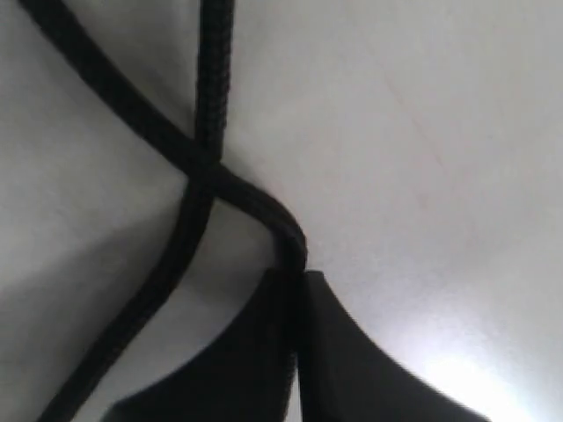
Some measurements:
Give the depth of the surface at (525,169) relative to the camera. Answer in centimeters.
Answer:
Close to 15.6 cm.
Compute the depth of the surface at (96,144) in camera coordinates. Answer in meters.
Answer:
About 0.096 m.
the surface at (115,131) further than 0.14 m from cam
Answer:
no
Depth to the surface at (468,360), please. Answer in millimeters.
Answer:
I'd estimate 186 mm.
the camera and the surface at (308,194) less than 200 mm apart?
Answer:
yes
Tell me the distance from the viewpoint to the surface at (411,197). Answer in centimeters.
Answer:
I'd say 13.9 cm.
